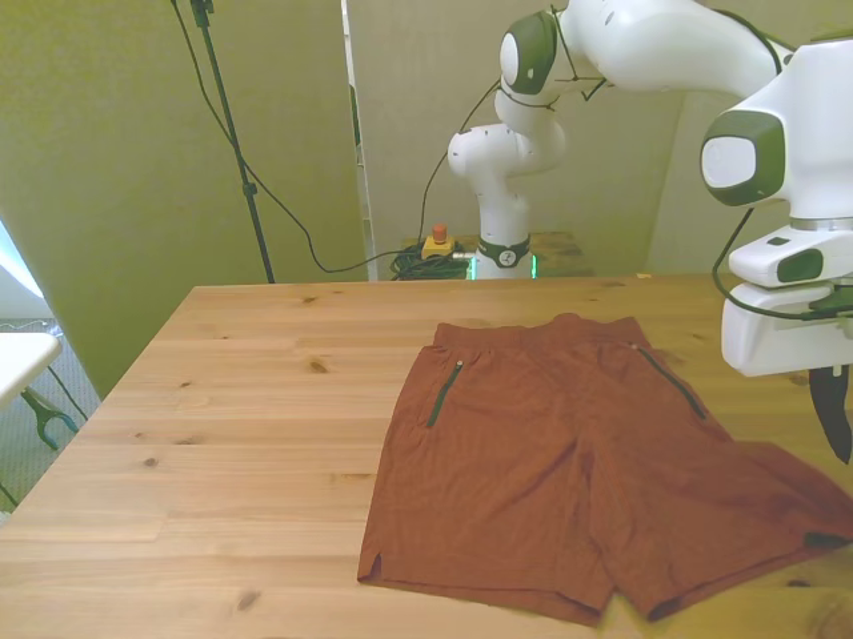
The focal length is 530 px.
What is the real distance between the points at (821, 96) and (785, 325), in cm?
17.2
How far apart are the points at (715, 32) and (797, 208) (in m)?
0.254
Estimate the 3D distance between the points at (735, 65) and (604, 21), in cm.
14.8
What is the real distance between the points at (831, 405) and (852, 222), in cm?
16.1
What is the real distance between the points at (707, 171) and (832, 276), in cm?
14.9
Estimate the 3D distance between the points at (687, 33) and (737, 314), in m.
0.327
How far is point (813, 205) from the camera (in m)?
0.403
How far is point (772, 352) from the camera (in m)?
0.431
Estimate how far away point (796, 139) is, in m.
0.406
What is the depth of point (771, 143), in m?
0.419
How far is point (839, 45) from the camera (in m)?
0.368
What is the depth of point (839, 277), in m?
0.394
